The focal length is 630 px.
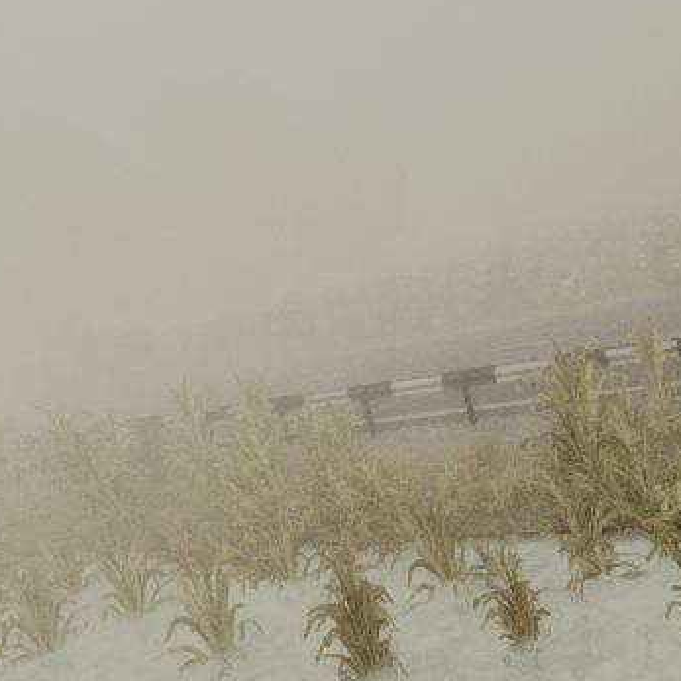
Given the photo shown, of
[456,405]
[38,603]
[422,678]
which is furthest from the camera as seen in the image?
[456,405]

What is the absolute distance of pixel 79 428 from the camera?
42.1ft

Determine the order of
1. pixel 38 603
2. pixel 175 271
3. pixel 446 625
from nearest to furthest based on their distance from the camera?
pixel 446 625
pixel 38 603
pixel 175 271

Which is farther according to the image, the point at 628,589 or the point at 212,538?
the point at 212,538

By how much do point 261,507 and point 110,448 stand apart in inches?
183

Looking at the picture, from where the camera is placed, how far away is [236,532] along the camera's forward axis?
395 inches

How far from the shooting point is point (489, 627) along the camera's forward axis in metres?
6.94

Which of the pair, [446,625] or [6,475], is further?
[6,475]

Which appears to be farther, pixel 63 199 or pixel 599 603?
pixel 63 199

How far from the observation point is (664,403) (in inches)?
313

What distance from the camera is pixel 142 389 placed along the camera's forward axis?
85.3 ft

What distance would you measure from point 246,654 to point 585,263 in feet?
58.9

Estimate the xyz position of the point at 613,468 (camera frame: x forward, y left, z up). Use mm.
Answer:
(6401, -2903, -1350)

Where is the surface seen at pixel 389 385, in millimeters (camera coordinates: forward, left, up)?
(11825, -980, -812)

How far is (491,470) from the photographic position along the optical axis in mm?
8898

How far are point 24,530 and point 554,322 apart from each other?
12.3 metres

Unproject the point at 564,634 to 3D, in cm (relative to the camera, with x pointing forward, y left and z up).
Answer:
(642, -232, -301)
